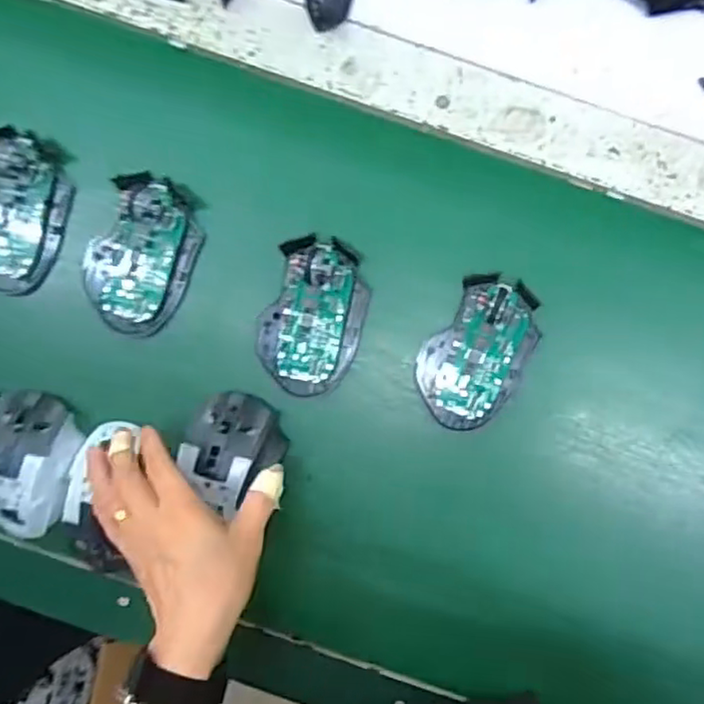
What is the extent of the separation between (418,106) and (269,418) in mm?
250

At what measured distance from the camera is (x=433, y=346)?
0.470 m

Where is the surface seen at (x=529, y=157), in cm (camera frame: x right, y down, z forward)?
(13.1, -13.6, 45.9)

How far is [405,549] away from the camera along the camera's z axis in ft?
1.623

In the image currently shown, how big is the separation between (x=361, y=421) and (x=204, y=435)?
11.5 cm

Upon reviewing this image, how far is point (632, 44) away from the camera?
17.44 inches

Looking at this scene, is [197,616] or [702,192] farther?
[702,192]

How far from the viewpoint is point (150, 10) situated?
51.8 cm

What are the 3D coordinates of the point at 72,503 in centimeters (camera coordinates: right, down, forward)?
(-20.2, 11.8, 50.3)

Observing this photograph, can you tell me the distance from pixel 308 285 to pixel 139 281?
0.129m

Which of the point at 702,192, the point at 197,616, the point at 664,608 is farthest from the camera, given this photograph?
the point at 664,608

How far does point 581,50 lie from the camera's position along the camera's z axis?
0.452m

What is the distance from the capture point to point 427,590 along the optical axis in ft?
1.619

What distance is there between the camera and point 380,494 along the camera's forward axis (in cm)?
49.7

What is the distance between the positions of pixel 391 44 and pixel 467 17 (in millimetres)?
56

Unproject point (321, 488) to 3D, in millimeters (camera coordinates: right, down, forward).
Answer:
(-20, 109, 495)

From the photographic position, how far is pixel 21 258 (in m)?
0.536

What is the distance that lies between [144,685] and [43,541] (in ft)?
0.710

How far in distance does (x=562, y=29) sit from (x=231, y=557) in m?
0.422

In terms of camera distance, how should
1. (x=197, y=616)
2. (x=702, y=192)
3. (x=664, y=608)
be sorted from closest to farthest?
(x=197, y=616) < (x=702, y=192) < (x=664, y=608)

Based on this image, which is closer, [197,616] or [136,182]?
[197,616]

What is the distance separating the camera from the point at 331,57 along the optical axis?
19.34 inches
